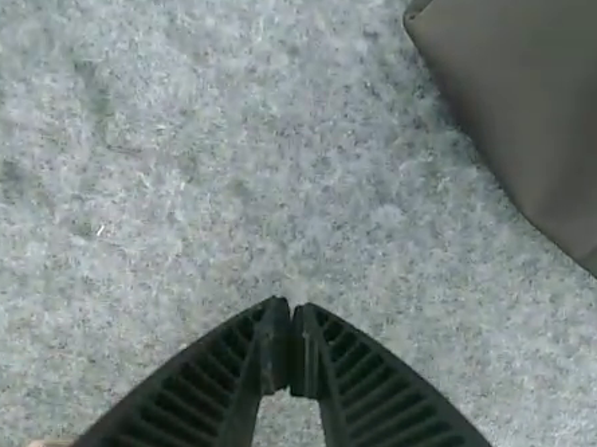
Q1. Which is the more faraway one, the spot at (444, 75) or the spot at (362, 364)?
A1. the spot at (444, 75)

Q2. How far is the spot at (211, 318) from me, looking through this camera?
A2. 21.5 cm

Q3. Which of these two is further from the camera: the spot at (150, 396), the spot at (121, 375)?
A3. the spot at (121, 375)

Q4. Compute the depth of the spot at (358, 50) in camera coordinates.
A4. 19.5 cm

